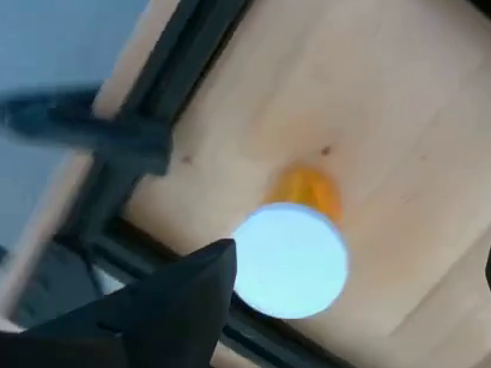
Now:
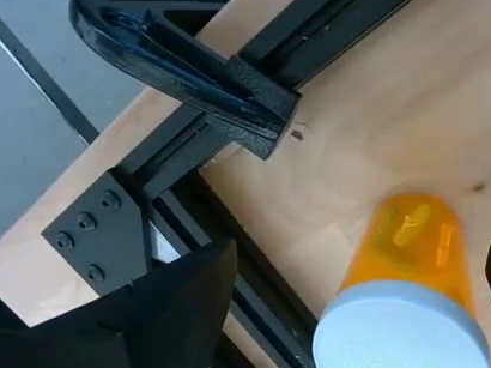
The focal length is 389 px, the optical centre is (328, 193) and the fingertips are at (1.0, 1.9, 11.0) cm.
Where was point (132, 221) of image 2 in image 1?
[78, 270]
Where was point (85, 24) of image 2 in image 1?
out of view
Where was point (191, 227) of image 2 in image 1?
[132, 260]
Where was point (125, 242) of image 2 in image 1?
[77, 292]
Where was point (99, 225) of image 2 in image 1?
[51, 286]
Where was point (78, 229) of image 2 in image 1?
[34, 296]
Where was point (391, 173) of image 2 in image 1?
[266, 163]
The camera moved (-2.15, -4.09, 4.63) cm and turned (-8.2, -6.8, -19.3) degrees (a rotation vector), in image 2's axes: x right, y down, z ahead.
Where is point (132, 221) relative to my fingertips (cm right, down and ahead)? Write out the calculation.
Same point in image 1: (78, 270)
Lens distortion: small
Without the rotation = (78, 270) rotated by (8.2, 6.8, 19.3) degrees = (137, 138)
Shift in y = 138 − 221 = -83 px
Pixels from centre = 138 − 193 = -55 px
Depth = (focal length × move down − pixels from centre × move ahead) ÷ shift = (389 × (-4.09) − (-55) × 4.63) ÷ (-83) = (-1591.01 − (-254.65)) ÷ (-83) = -1336.36 ÷ (-83) = 16.1 cm
Right of the camera = (x − centre x) × depth ÷ focal length = (132 − 328) × 16.1 ÷ 389 = -8.1 cm
Down from the camera = (y − centre y) × depth ÷ focal length = (221 − 193) × 16.1 ÷ 389 = 1.2 cm
Offset = (right, down, depth) − fingertips = (-8.1, 1.2, 16.1) − (1.0, 1.9, 11.0) = (-9.1, -0.7, 5.1) cm
Between the fingers? no
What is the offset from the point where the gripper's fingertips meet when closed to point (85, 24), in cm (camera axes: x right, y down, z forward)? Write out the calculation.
Same point in image 1: out of view, so can't triangulate
Estimated depth ≈ 11.3 cm
Right of the camera = (x − centre x) × depth ÷ focal length = (85 − 328) × 11.3 ÷ 389 = -7.1 cm
Down from the camera = (y − centre y) × depth ÷ focal length = (24 − 193) × 11.3 ÷ 389 = -4.9 cm
Offset = (right, down, depth) − fingertips = (-7.1, -4.9, 11.3) − (1.0, 1.9, 11.0) = (-8.1, -6.8, 0.3) cm
Between the fingers? no
